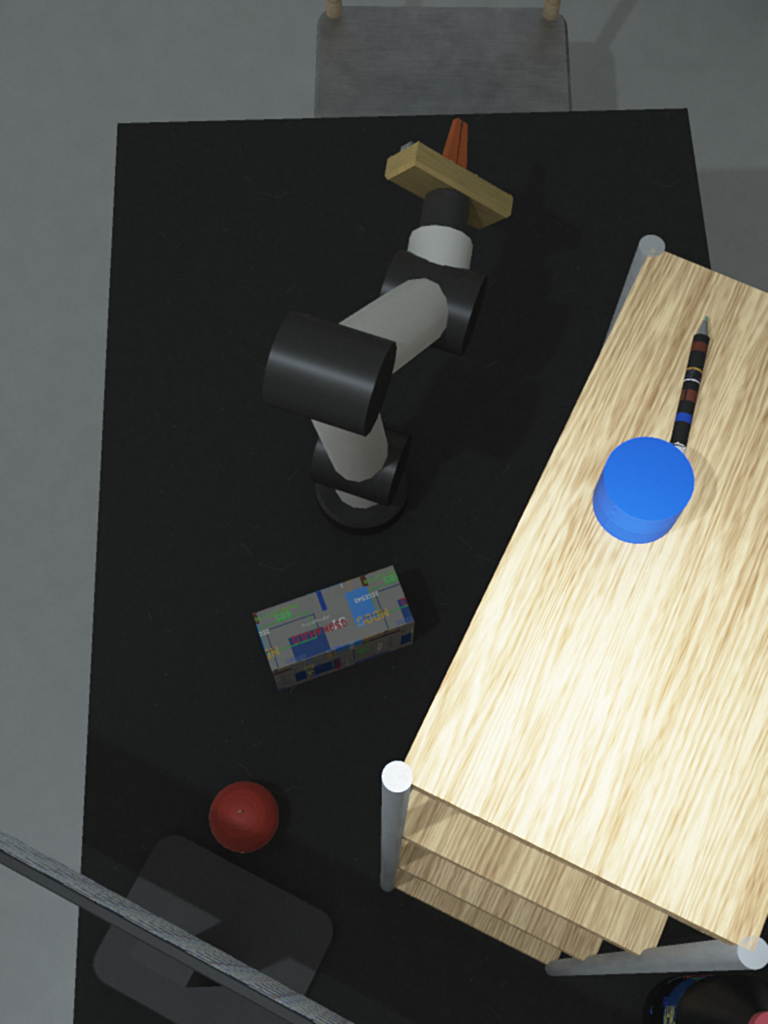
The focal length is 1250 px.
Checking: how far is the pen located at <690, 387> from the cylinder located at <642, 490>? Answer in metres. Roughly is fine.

approximately 0.1 m

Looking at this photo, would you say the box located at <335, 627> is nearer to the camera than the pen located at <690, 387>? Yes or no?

no

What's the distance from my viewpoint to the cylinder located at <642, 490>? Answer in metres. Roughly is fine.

approximately 0.7 m

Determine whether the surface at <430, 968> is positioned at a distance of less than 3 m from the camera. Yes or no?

yes

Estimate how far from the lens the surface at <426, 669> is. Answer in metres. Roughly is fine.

approximately 1.4 m

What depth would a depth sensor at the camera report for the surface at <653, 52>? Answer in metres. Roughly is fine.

approximately 2.7 m

